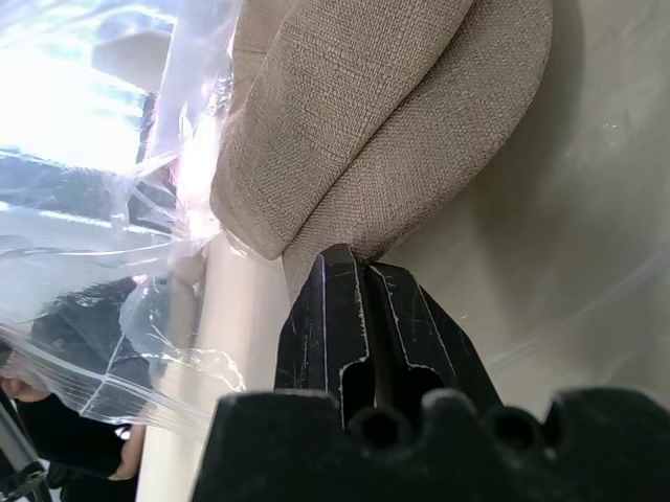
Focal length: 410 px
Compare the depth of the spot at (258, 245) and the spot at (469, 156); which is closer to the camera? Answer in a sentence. The spot at (469, 156) is nearer.
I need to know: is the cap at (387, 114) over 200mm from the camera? No
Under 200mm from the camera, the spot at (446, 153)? Yes
